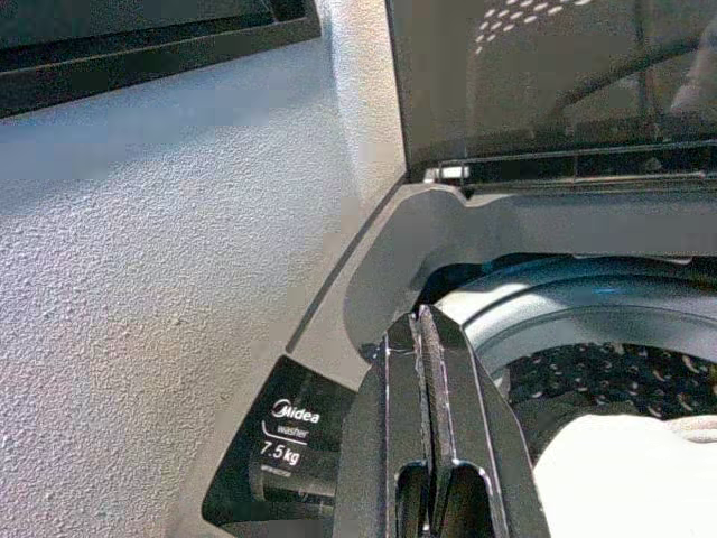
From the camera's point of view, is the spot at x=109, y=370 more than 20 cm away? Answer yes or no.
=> yes
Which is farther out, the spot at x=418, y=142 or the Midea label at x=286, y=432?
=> the spot at x=418, y=142
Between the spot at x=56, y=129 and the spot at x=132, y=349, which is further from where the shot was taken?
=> the spot at x=132, y=349
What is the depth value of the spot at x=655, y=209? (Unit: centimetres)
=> around 39.4 cm
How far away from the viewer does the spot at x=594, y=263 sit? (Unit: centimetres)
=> around 48.8 cm
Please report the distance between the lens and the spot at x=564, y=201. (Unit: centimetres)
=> around 42.2 cm
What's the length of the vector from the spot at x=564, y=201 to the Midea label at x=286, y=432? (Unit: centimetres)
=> around 32.5 cm
